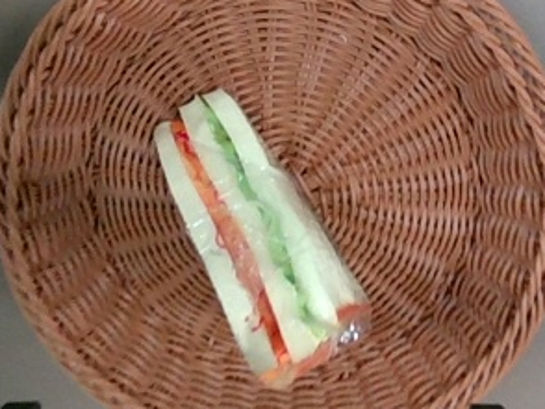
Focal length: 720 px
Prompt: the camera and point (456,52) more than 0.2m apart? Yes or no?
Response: Yes.

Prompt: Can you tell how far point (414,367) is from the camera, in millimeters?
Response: I'd estimate 405mm.

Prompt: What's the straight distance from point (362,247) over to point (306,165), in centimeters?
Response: It's about 5.6cm.

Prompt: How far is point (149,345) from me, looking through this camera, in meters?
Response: Somewhere near 0.423m.

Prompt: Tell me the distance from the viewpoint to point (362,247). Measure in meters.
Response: Somewhere near 0.400m.

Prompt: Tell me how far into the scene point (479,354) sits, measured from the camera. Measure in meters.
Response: Its depth is about 0.379m.

